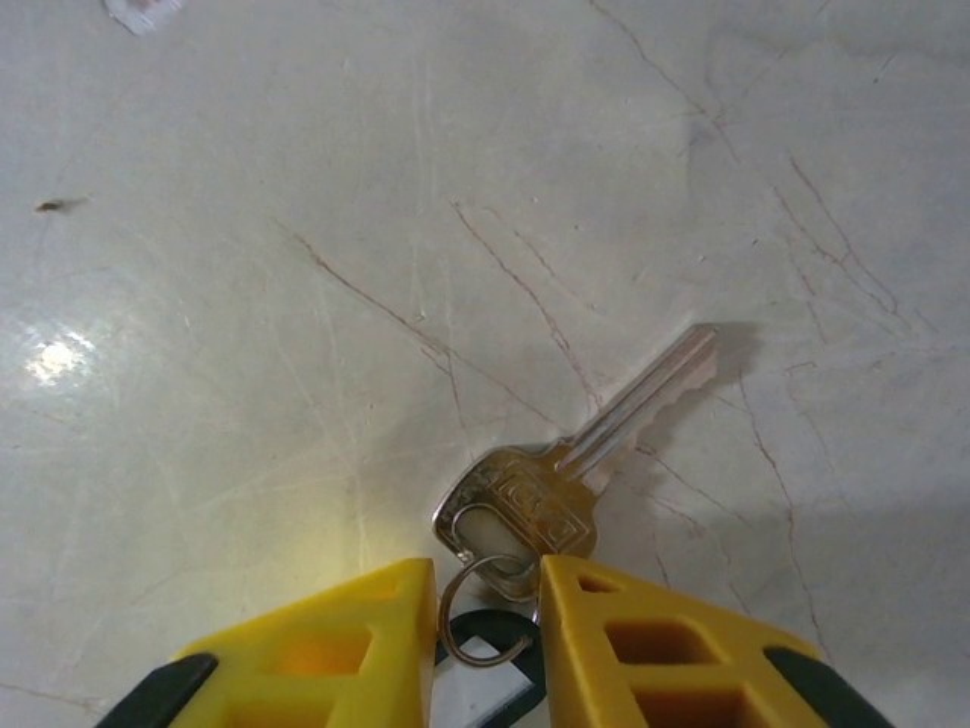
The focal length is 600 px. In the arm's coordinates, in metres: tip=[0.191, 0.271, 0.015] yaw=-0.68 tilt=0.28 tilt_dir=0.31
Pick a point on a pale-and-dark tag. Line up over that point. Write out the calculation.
Pale-and-dark tag: at (488, 695)
Spot straight below the gripper: (485, 583)
Error right in the image ~ 0.001 m
Error up in the image ~ -0.024 m
Image right, in the arm's axes = (cos(yaw), sin(yaw)) = (cos(-0.68), sin(-0.68)) = (0.778, -0.629)
Image up, in the arm's axes = (-sin(yaw), cos(yaw)) = (0.629, 0.778)
Move = error right * image right + error up * image up = 0.001 * (0.778, -0.629) + (-0.024) * (0.629, 0.778) = (-0.014, -0.019) m
Target = tip + move = (0.191, 0.271) + (-0.014, -0.019) = (0.177, 0.252) m
Length of the move = sqrt((-0.014)**2 + (-0.019)**2) = 0.024 m
Lined up before moving (within 0.02 m)? 0.024 >= 0.02, so no
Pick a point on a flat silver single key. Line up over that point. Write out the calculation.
Flat silver single key: at (584, 463)
Spot straight below the gripper: (485, 583)
Error right in the image ~ 0.017 m
Error up in the image ~ 0.019 m
Image right, in the arm's axes = (cos(yaw), sin(yaw)) = (cos(-0.68), sin(-0.68)) = (0.778, -0.629)
Image up, in the arm's axes = (-sin(yaw), cos(yaw)) = (0.629, 0.778)
Move = error right * image right + error up * image up = 0.017 * (0.778, -0.629) + 0.019 * (0.629, 0.778) = (0.025, 0.004) m
Target = tip + move = (0.191, 0.271) + (0.025, 0.004) = (0.216, 0.275) m
Length of the move = sqrt(0.025**2 + 0.004**2) = 0.025 m
Lined up before moving (within 0.02 m)? 0.025 >= 0.02, so no
